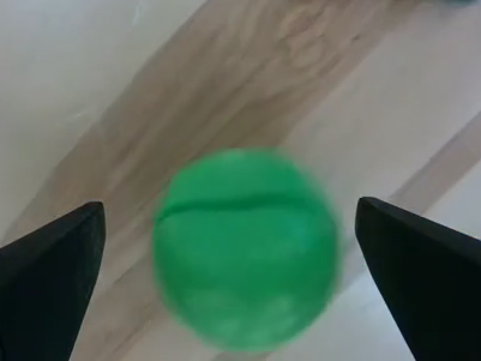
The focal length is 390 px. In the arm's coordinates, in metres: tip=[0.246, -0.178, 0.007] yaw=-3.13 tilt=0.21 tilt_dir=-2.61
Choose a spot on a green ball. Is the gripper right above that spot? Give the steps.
Green ball: at (246, 229)
Spot straight below the gripper: (229, 217)
Offset right in the image ≈ -0.003 m
Offset up in the image ≈ 0.008 m (as if seen from straight overhead; perspective puts the point's pixel below the landing spot)
Image right, in the arm's axes = (cos(yaw), sin(yaw)) = (cos(-3.13), sin(-3.13)) = (-1.000, -0.012)
Image up, in the arm's axes = (-sin(yaw), cos(yaw)) = (0.012, -1.000)
Move = offset right * image right + offset up * image up = -0.003 * (-1.000, -0.012) + 0.008 * (0.012, -1.000) = (0.003, -0.008) m
New position = tip + move = (0.246, -0.178) + (0.003, -0.008) = (0.249, -0.186) m
Length of the move = sqrt(0.003^2 + (-0.008)^2) = 0.009 m
Lined up (within 0.02 m)? 0.009 < 0.02, so yes
